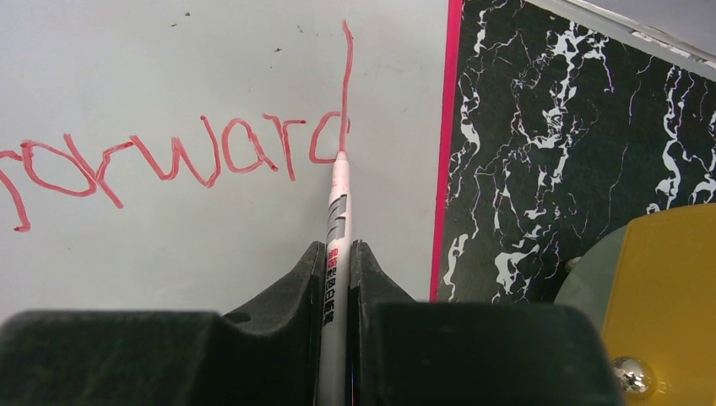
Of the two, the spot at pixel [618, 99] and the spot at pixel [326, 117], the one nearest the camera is the spot at pixel [326, 117].
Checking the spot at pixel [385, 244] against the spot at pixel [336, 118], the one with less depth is the spot at pixel [336, 118].
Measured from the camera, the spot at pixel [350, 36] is 15 centimetres away.
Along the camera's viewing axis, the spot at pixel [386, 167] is 19 centimetres out.
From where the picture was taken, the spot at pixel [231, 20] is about 14 centimetres away.
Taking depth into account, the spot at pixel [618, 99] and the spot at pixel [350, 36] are 38 centimetres apart.
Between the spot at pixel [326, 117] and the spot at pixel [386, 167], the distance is 4 centimetres.
